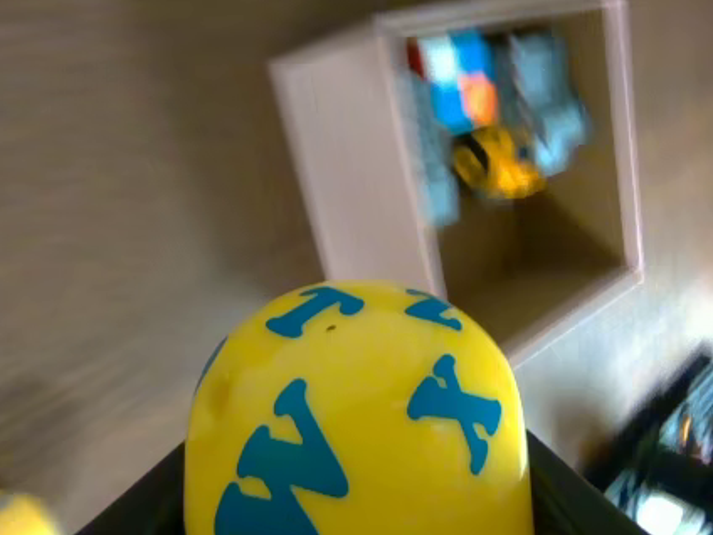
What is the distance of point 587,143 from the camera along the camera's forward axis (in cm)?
37.0

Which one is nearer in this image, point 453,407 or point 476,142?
point 453,407

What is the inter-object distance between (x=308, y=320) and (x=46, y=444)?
251 mm

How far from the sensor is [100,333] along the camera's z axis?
277 millimetres

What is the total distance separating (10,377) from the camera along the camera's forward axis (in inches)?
10.12

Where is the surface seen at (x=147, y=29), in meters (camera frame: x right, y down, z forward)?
(-0.103, -0.118, 0.269)

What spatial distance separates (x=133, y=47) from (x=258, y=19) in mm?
70

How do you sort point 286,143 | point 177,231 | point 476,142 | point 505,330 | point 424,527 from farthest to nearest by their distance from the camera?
point 476,142 → point 505,330 → point 286,143 → point 177,231 → point 424,527

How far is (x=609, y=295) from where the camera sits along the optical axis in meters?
0.362

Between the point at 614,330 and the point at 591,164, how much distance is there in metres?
0.254

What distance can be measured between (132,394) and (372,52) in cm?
21.1

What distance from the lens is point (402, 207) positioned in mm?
279

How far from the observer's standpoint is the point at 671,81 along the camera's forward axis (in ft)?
1.836

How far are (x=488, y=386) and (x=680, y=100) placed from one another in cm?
62.7

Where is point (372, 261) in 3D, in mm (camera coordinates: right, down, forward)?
(9, -3, 313)

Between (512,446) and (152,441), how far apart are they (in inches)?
10.60

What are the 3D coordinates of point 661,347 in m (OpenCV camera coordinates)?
(0.356, 0.093, 0.628)

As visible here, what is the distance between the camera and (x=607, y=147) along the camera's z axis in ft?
1.188

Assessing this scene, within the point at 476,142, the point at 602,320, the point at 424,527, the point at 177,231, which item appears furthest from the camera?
the point at 602,320

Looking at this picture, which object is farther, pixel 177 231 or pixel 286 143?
pixel 286 143

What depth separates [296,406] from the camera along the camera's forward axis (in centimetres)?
7.1

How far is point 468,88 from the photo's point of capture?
1.073 ft

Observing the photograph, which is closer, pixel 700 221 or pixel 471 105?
pixel 471 105
